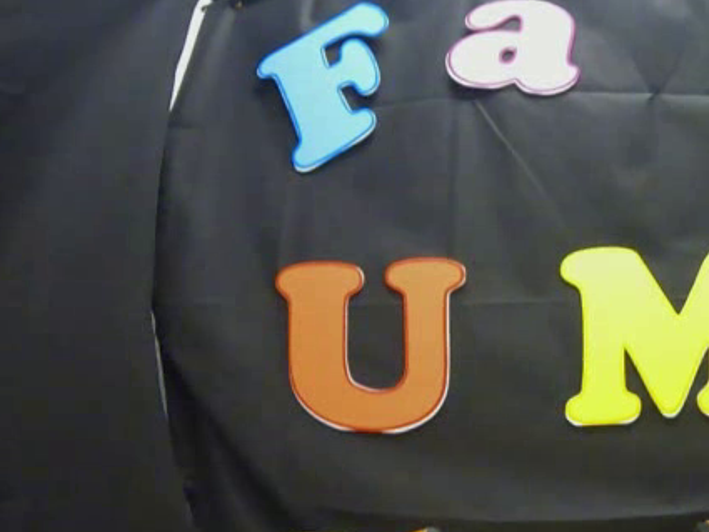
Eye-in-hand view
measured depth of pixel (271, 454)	83.3cm
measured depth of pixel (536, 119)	76.8cm
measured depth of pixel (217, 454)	88.1cm
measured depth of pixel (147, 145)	89.1cm
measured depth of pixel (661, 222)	67.7cm
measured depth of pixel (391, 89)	87.4cm
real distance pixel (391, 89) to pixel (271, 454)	70.8cm
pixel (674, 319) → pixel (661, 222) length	16.7cm
